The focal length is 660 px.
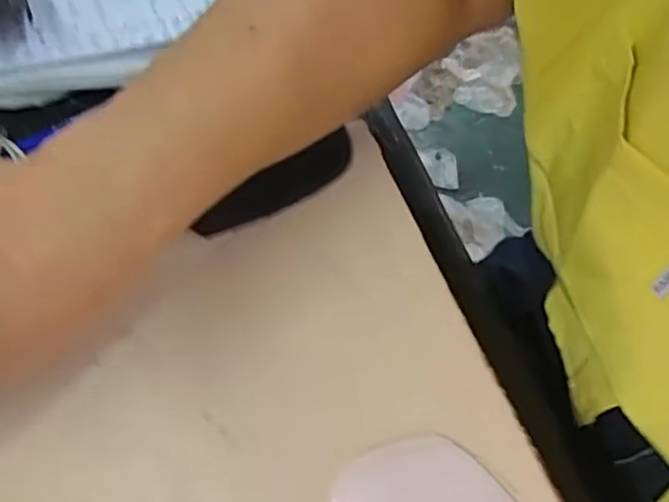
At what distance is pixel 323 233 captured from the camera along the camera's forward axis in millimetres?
309

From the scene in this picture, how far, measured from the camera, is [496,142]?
1382mm

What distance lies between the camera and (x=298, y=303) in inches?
11.32

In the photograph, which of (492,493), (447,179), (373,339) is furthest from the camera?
(447,179)

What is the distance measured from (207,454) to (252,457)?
0.017 m

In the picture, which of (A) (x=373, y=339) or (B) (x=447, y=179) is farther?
(B) (x=447, y=179)

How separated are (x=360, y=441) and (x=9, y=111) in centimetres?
28.3

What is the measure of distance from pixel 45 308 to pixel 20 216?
0.029 m

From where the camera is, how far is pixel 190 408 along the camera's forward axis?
0.840 ft

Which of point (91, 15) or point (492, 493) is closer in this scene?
point (492, 493)

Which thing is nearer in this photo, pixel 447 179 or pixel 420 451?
pixel 420 451

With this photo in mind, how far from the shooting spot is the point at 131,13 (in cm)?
42.2

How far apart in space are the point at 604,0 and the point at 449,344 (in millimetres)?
147

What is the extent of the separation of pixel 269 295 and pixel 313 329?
0.98 inches

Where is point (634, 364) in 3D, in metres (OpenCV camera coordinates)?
(0.124, 0.047, 0.259)

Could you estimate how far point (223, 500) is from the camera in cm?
23.5

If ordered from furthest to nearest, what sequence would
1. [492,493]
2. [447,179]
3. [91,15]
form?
[447,179] > [91,15] > [492,493]

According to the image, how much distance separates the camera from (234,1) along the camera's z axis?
10.55 inches

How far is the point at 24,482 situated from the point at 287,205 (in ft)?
0.527

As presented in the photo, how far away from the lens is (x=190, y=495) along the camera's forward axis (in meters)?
0.236

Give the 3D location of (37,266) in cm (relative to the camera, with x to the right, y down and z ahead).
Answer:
(-9.2, 0.6, 20.9)

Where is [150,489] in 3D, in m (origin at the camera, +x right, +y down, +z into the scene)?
(-0.068, 0.089, 0.238)

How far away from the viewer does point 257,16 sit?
0.259 m
